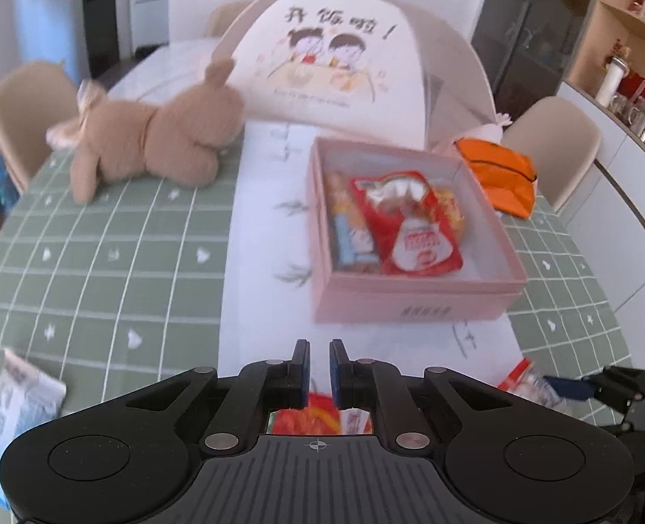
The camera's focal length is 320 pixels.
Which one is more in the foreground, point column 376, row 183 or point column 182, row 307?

Point column 182, row 307

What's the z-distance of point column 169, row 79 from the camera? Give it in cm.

60.3 centimeters

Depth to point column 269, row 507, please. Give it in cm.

4.2 centimeters

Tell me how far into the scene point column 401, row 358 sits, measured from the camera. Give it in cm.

27.0 centimeters

